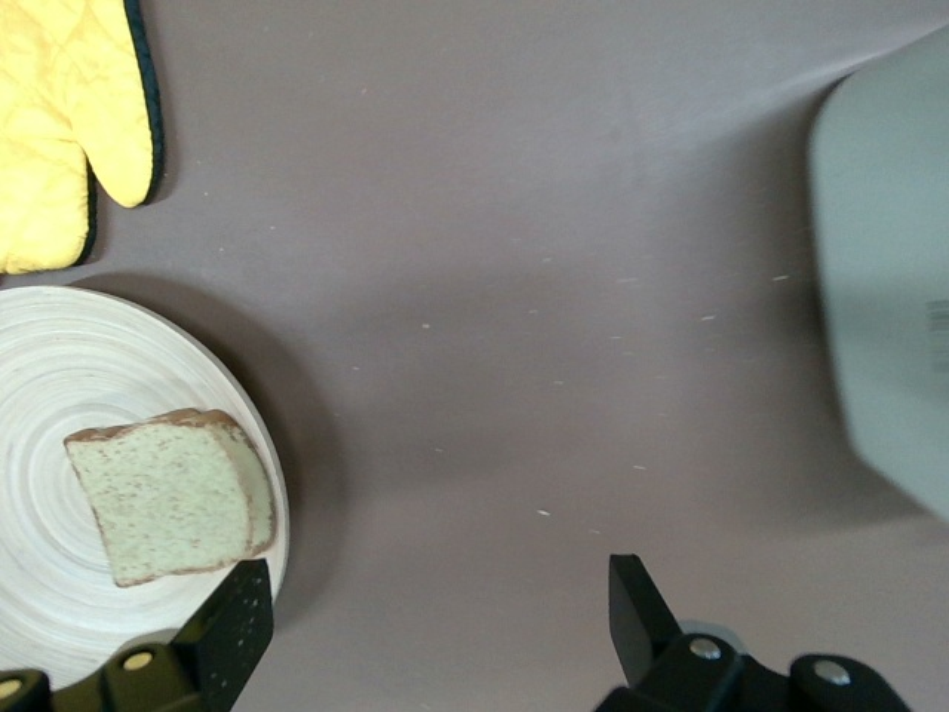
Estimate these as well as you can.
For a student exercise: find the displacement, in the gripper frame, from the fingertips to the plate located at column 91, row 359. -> left 25.7 centimeters, up 3.1 centimeters and forward 24.1 centimeters
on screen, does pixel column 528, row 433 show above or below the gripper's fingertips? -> above
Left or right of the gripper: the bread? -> left
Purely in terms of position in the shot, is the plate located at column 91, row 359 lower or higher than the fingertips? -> higher
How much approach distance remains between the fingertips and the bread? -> around 21.2 centimeters
